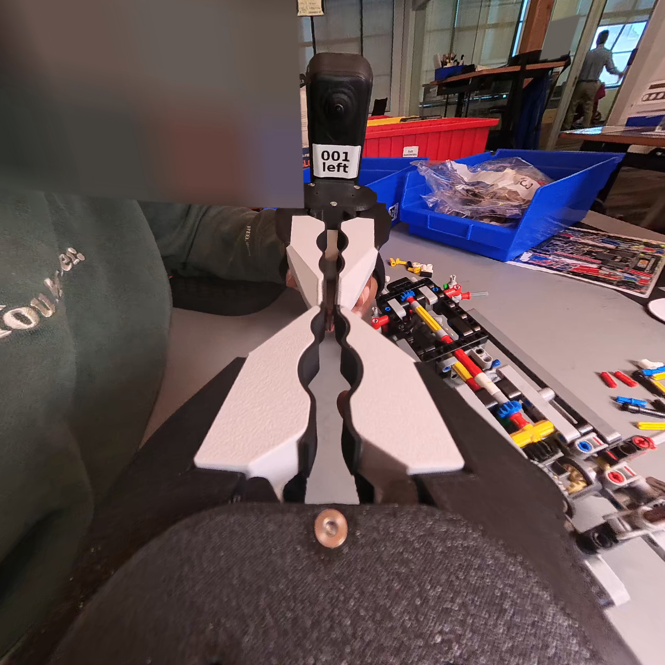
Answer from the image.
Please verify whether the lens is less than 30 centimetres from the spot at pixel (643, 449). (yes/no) yes
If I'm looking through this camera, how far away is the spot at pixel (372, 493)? 17.8 centimetres
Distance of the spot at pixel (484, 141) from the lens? 74.1 centimetres
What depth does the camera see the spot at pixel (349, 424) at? 7.3 centimetres
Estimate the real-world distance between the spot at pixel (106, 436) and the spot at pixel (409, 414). 23.6 centimetres
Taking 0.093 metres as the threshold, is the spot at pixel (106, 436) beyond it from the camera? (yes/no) yes
